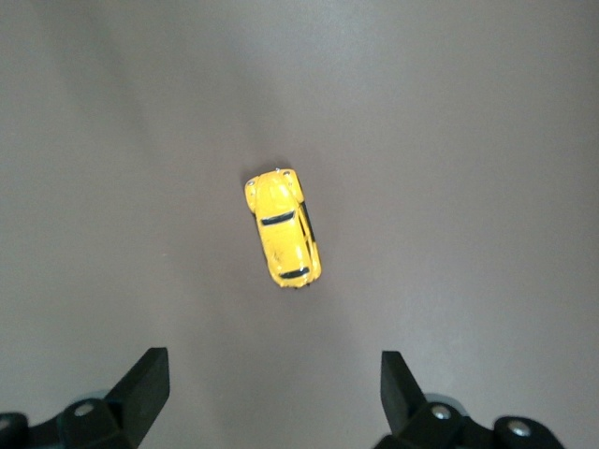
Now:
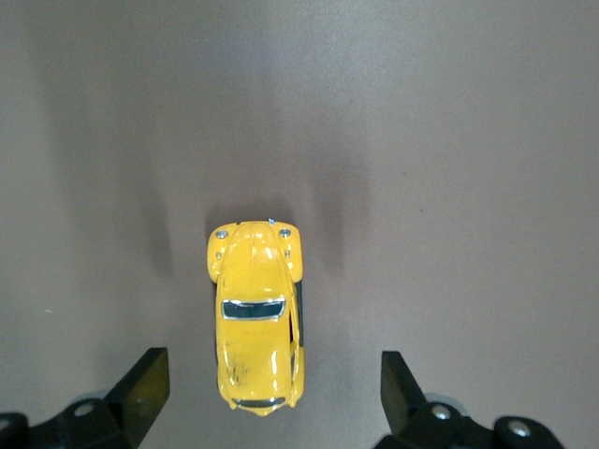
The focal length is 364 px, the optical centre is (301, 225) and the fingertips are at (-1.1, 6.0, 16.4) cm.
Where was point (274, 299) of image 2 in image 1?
[289, 210]
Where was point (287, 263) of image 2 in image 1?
[292, 190]
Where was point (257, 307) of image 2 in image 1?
[280, 217]
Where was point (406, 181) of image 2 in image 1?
[366, 135]
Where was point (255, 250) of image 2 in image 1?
[271, 187]
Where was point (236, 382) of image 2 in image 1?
[278, 260]
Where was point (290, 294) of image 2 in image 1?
[297, 207]
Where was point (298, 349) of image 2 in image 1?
[310, 239]
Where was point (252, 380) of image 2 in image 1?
[286, 257]
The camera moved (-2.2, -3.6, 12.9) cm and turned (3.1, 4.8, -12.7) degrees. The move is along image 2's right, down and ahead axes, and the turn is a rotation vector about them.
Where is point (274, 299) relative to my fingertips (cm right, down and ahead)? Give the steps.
In image 1: (289, 210)
Lens distortion: small
With the camera's turn undone = (289, 210) rotated by (-3.1, -4.8, 12.7) degrees = (260, 224)
Parallax in y = 224 − 299 = -75 px
Pixels from centre = 224 − 225 = -1 px
Depth = (focal length × move down − pixels from centre × move ahead) / parallax = (364 × (-3.6) − (-1) × 12.9) / (-75) = (-1310.4 − (-12.9)) / (-75) = -1297.5 / (-75) = 17.3 cm
Right of the camera = (x − centre x) × depth / focal length = (274 − 301) × 17.3 / 364 = -1.3 cm
Down from the camera = (y − centre y) × depth / focal length = (299 − 225) × 17.3 / 364 = 3.5 cm
From the fingertips = (right, down, depth) − fingertips = (-1.3, 3.5, 17.3) − (-1.1, 6.0, 16.4) = (-0.2, -2.5, 0.9) cm
If I closed now, would that point be between the fingertips? no
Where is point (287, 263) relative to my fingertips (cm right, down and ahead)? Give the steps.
In image 1: (292, 190)
Lens distortion: small
With the camera's turn undone = (292, 190) rotated by (-3.1, -4.8, 12.7) degrees = (267, 205)
Parallax in y = 205 − 263 = -58 px
Pixels from centre = 205 − 225 = -20 px
Depth = (focal length × move down − pixels from centre × move ahead) / parallax = (364 × (-3.6) − (-20) × 12.9) / (-58) = (-1310.4 − (-258)) / (-58) = -1052.4 / (-58) = 18.1 cm
Right of the camera = (x − centre x) × depth / focal length = (287 − 301) × 18.1 / 364 = -0.7 cm
Down from the camera = (y − centre y) × depth / focal length = (263 − 225) × 18.1 / 364 = 1.9 cm
From the fingertips = (right, down, depth) − fingertips = (-0.7, 1.9, 18.1) − (-1.1, 6.0, 16.4) = (0.4, -4.1, 1.7) cm
If I closed now, would that point be between the fingertips? no
